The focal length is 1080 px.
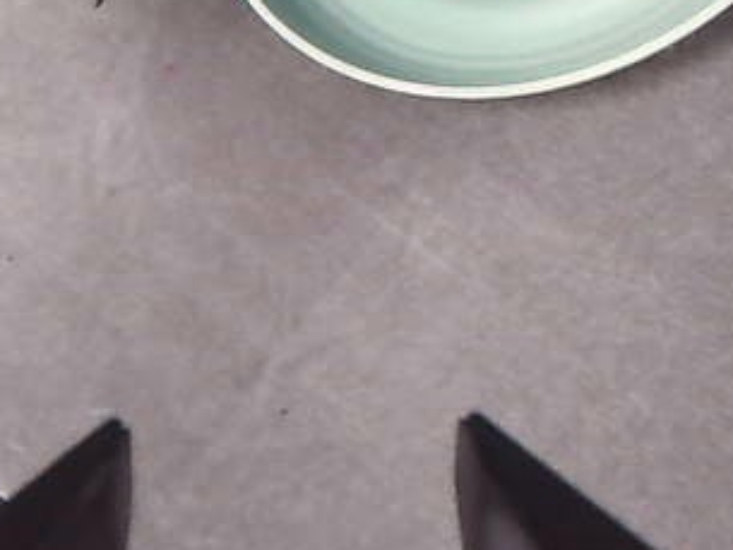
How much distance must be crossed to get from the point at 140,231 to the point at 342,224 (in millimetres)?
71

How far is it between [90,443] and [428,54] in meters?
0.235

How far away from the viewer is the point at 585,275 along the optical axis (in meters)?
0.309

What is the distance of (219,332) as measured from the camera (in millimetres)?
340

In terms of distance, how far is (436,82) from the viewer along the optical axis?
316 millimetres

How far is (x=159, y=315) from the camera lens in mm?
348

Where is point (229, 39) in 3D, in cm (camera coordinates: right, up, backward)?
(-4.7, 8.0, -36.3)

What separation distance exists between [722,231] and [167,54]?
0.623 ft

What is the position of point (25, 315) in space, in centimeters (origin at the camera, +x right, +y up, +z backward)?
(-11.6, -1.4, -36.3)

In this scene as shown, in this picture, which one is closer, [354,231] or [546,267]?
[546,267]

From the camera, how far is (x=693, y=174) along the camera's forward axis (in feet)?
1.000

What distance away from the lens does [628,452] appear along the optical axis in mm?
297

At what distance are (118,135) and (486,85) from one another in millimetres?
133

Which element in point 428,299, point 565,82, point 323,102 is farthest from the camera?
point 323,102

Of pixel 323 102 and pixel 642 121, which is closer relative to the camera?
pixel 642 121

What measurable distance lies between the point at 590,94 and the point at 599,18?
2.2 centimetres

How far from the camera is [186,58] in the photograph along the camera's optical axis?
36.6 cm

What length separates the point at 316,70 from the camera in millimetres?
350

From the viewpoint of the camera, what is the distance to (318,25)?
0.340 metres

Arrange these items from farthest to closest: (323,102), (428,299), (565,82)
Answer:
(323,102)
(428,299)
(565,82)

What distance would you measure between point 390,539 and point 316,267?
0.083m

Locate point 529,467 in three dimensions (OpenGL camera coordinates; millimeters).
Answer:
(16, -19, -111)

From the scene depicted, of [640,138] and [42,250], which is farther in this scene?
[42,250]
